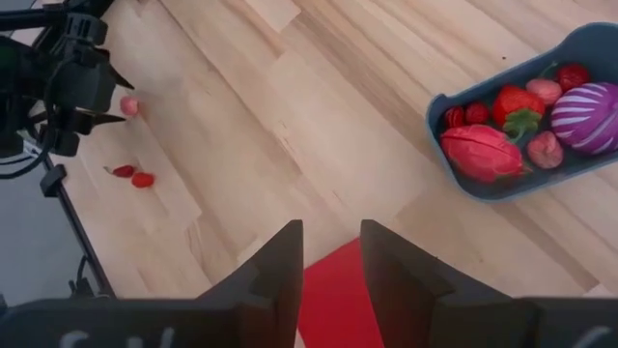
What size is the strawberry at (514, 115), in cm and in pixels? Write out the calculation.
Real size ≈ 3.7 cm
Edges: (507, 131), (527, 92)
Apparent size = sqrt((527 - 507)^2 + (131 - 92)^2) = 44 px
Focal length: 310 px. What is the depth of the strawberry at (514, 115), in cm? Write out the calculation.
Depth = focal length * real size / apparent size = 310 * 3.7 / 44 = 26.1 cm
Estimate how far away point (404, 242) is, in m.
0.09
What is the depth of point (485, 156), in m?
0.26
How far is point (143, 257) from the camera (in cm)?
44.7
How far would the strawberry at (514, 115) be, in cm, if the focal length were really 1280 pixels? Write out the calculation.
Depth = focal length * real size / apparent size = 1280 * 3.7 / 44 = 107.6 cm
